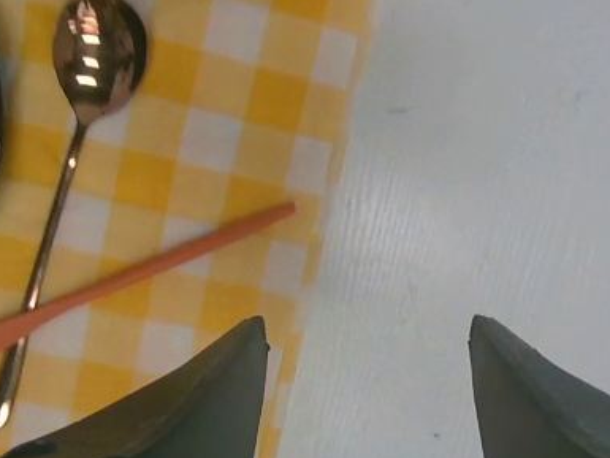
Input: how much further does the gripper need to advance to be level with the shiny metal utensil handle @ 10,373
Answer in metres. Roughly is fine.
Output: Approx. 0.06 m
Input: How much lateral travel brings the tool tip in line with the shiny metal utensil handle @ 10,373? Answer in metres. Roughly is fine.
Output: 0.17 m left
